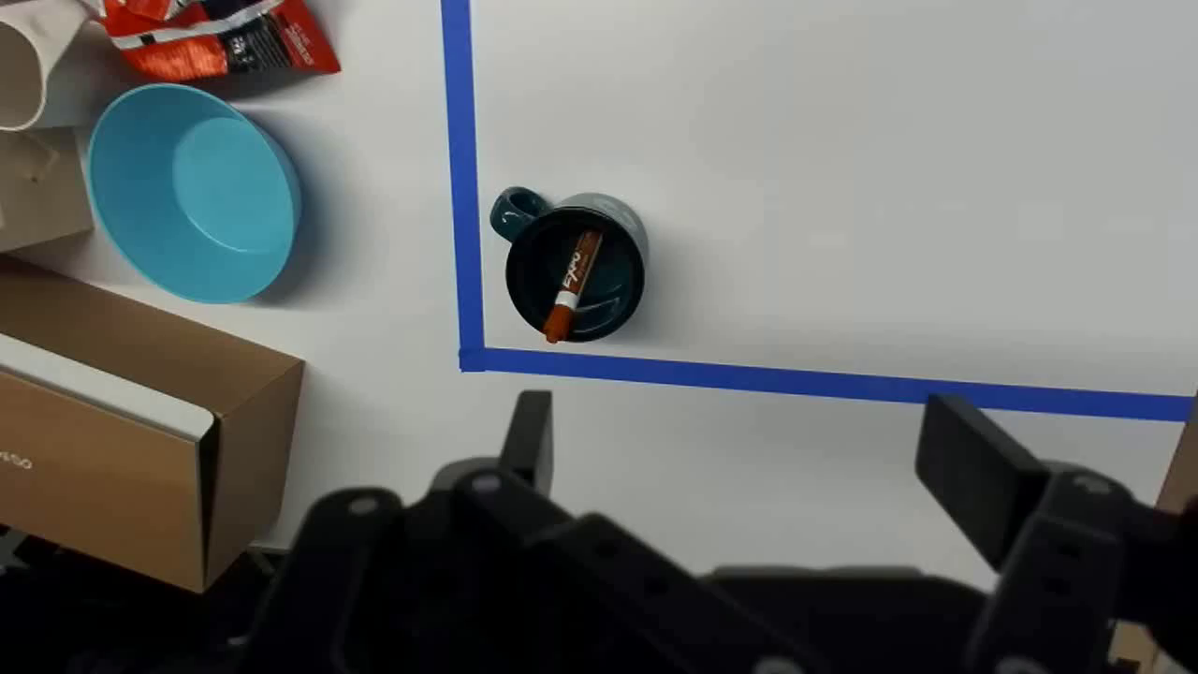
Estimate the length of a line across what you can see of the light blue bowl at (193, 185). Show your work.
Physical size ≈ 15.7 cm
Edge pixels: (133, 265), (249, 122)
Apparent size = √((249 − 133)² + (265 − 122)²) = 184 px
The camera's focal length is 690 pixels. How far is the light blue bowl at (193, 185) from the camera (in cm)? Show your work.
Distance = focal length × physical size ÷ apparent size = 690 × 15.7 ÷ 184 = 58.9 cm
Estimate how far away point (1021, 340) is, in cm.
57.0
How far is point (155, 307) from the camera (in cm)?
67.0
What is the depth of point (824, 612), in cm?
8.8
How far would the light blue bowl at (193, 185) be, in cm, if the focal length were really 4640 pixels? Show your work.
Distance = focal length × physical size ÷ apparent size = 4640 × 15.7 ÷ 184 = 395.9 cm
